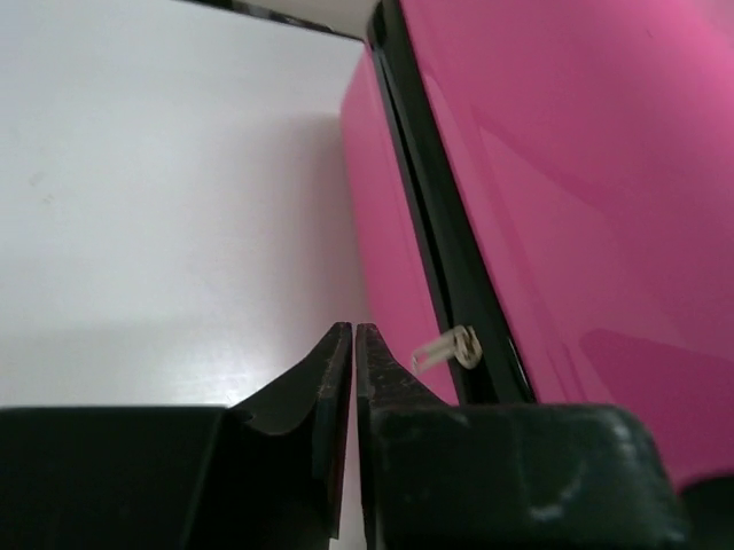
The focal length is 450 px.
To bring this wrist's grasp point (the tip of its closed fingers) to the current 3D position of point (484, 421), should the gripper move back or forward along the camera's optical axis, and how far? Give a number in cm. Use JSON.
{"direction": "back", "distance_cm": 11.8}

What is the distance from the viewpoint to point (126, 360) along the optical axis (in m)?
0.23

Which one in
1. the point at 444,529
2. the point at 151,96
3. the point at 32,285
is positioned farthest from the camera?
the point at 151,96

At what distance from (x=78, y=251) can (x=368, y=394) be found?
0.23 m

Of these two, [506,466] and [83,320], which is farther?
[83,320]

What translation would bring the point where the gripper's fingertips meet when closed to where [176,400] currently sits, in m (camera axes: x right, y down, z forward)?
(-0.093, 0.048, 0.082)

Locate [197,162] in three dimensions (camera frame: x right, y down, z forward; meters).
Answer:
(-0.120, -0.083, 0.319)

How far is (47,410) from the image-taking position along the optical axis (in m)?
0.03

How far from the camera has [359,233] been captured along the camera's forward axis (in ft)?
1.12

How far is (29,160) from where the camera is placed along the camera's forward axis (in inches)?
10.45

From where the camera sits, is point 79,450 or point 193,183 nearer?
point 79,450

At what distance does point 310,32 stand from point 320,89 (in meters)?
0.10

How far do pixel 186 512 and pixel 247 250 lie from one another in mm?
280

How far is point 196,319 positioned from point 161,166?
11.8 cm

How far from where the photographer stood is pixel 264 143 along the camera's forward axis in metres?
0.36

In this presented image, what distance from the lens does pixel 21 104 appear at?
28.4cm

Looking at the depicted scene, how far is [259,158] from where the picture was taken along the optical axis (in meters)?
0.35

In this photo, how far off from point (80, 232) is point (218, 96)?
0.558 ft

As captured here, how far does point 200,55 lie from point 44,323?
0.885 ft

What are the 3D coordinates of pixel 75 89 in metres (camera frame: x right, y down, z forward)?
(-0.202, -0.131, 0.308)

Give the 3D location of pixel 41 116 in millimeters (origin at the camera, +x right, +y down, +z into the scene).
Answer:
(-209, -104, 285)

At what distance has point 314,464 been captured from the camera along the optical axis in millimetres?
52

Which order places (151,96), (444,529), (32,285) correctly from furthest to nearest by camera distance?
(151,96) → (32,285) → (444,529)

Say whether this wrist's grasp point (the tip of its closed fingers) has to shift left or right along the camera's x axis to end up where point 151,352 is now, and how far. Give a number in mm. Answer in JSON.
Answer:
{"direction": "left", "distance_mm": 109}

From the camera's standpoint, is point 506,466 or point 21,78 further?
point 21,78

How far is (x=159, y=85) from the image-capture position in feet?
1.13

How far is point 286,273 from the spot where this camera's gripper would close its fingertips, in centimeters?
16.0
